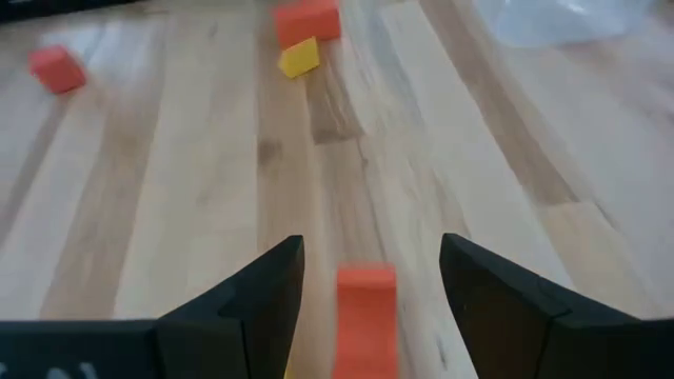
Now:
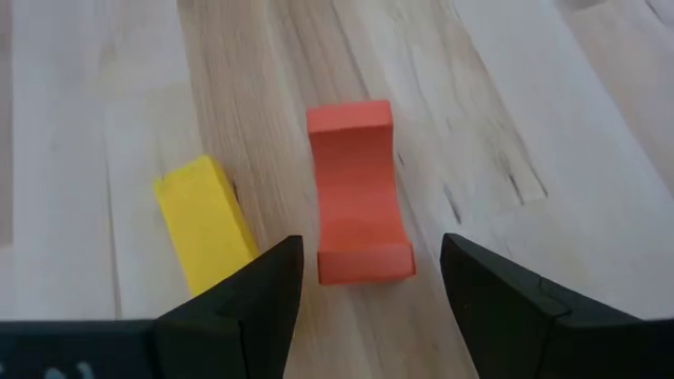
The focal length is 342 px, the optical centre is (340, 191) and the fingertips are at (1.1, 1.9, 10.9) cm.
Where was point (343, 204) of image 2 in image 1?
[356, 342]
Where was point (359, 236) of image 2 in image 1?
[365, 371]
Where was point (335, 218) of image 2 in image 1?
[349, 354]
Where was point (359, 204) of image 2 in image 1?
[368, 343]
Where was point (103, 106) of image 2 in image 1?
[194, 237]
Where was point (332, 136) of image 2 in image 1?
[353, 290]
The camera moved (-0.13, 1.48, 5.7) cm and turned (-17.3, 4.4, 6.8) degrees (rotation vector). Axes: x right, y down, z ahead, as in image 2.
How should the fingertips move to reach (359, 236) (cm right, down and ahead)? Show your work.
In image 1: (365, 371)
Lens distortion: small, but the point shifts too little to triangulate reliably
Depth ≈ 12.3 cm
Right of the camera = (x - centre x) × depth / focal length = (359 - 340) × 12.3 / 342 = 0.7 cm
Down from the camera = (y - centre y) × depth / focal length = (236 - 191) × 12.3 / 342 = 1.6 cm
Offset = (right, down, depth) - fingertips = (0.7, 1.6, 12.3) - (1.1, 1.9, 10.9) = (-0.4, -0.3, 1.4) cm
Is that point where the fingertips would close? maybe
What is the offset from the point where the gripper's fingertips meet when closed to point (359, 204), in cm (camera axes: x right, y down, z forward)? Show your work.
In image 1: (368, 343)
Lens distortion: small
Without the rotation = (368, 343) rotated by (17.3, -4.4, -6.8) degrees = (351, 228)
Parallax in y = 228 - 204 = 24 px
Pixels from centre = 228 - 191 = 37 px
Depth = (focal length × move down - pixels from centre × move ahead) / parallax = (342 × 1.48 - 37 × 5.7) / 24 = (506.16 - 210.9) / 24 = 295.26 / 24 = 12.3 cm
Right of the camera = (x - centre x) × depth / focal length = (359 - 340) × 12.3 / 342 = 0.7 cm
Down from the camera = (y - centre y) × depth / focal length = (204 - 191) × 12.3 / 342 = 0.5 cm
Offset = (right, down, depth) - fingertips = (0.7, 0.5, 12.3) - (1.1, 1.9, 10.9) = (-0.4, -1.4, 1.4) cm
Is that point where the fingertips would close? no
